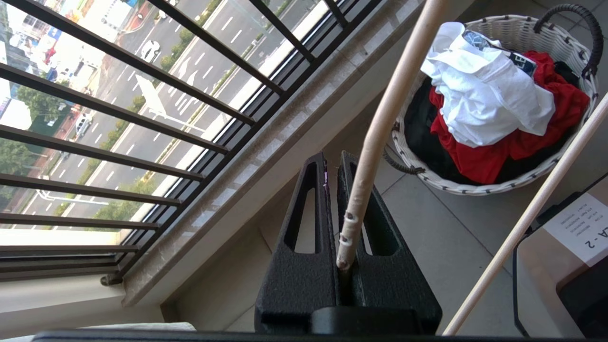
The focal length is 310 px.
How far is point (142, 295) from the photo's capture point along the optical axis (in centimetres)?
119.0

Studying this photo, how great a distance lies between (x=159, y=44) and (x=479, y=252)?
3.219ft

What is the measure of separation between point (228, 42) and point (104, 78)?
0.284m

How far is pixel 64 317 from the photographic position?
3.425 feet

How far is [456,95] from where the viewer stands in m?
0.586

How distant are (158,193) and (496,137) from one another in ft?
3.186

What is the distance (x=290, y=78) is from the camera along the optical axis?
90.7 centimetres

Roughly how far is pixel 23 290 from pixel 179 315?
608mm

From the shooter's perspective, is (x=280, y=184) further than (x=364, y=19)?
Yes

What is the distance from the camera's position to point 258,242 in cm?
127.5

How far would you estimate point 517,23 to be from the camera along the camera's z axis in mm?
629

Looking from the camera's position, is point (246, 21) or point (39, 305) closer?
point (246, 21)

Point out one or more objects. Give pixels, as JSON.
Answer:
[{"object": "hanger", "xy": [380, 138]}]

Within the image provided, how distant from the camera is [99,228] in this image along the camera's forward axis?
3.358 ft

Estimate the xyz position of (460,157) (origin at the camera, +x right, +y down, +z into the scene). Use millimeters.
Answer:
(338, -38, 666)

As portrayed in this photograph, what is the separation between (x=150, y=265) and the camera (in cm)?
115.2

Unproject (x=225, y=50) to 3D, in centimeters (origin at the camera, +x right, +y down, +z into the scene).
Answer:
(-18.4, -29.4, 72.5)

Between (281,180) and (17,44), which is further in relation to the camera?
(281,180)
